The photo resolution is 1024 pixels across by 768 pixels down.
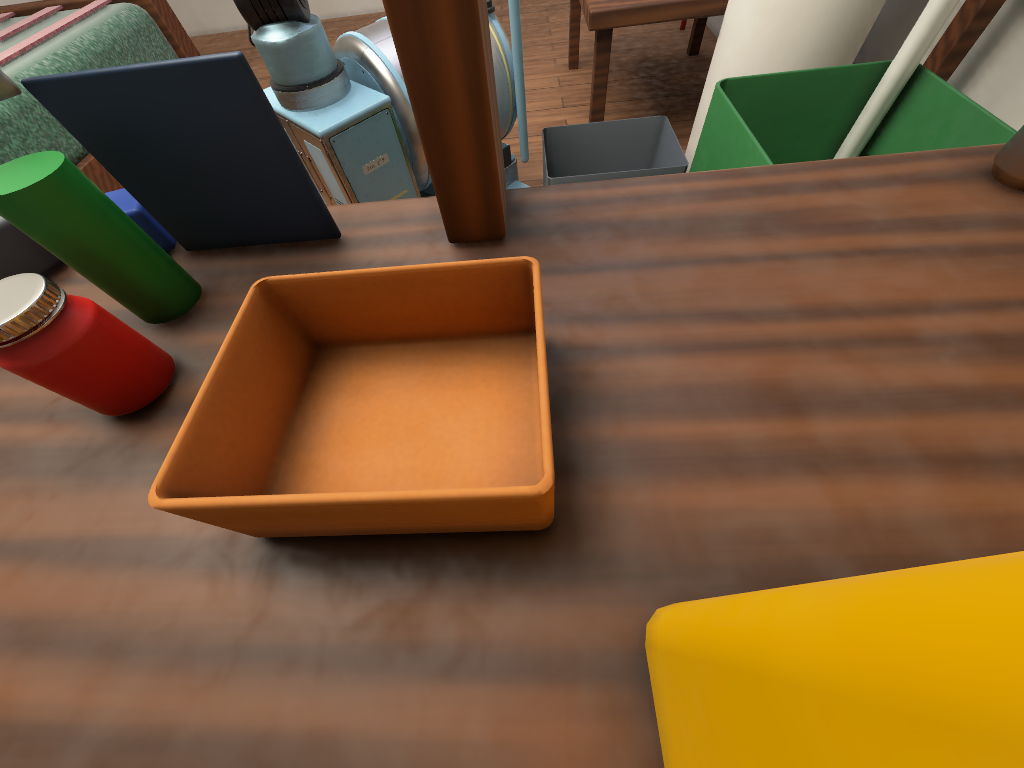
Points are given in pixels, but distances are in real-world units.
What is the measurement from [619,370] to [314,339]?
0.824 feet

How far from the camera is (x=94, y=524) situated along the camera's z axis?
26.6cm

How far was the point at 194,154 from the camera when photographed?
0.337m

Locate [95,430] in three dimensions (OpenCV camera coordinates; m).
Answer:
(-0.337, 0.038, 0.308)

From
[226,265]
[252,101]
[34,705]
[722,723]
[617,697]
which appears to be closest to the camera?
[722,723]

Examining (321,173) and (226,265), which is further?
(321,173)

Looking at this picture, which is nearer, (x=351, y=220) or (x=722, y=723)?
(x=722, y=723)

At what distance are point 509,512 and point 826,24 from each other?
169.7cm

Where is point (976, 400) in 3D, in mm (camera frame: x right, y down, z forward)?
(311, 11, 255)

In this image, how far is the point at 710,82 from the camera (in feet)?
4.586

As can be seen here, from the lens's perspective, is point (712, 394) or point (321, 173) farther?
point (321, 173)

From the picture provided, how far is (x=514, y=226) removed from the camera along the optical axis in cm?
39.8

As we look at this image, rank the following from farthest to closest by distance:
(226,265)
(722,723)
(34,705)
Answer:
(226,265) → (34,705) → (722,723)

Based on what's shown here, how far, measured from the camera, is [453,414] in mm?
280

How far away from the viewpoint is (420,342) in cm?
31.9

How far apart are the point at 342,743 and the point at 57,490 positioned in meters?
0.286

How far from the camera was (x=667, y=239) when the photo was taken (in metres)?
0.366

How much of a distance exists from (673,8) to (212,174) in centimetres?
177.5

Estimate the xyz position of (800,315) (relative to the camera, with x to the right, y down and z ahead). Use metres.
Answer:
(0.231, -0.055, 0.305)

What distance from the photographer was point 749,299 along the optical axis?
31.8cm

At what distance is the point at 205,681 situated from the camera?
21.1 centimetres

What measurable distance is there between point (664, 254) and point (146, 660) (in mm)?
470

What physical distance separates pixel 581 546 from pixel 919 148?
1421mm
